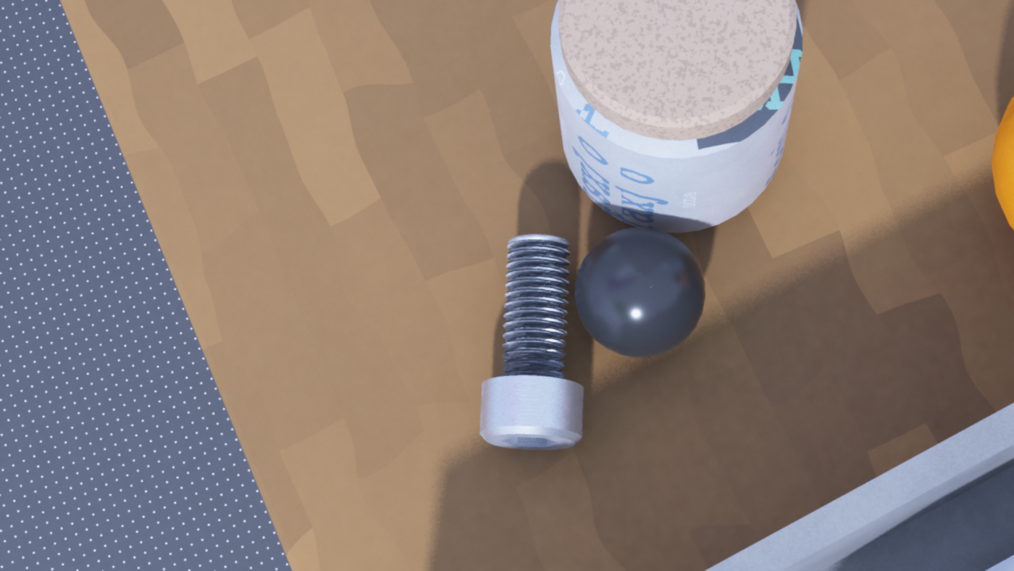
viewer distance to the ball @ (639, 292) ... 636 millimetres
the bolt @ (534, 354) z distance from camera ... 650 millimetres
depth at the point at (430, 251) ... 684 millimetres
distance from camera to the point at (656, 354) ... 652 millimetres
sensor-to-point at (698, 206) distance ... 649 millimetres
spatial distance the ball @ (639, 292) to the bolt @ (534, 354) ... 39 millimetres
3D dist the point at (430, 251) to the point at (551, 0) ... 93 millimetres
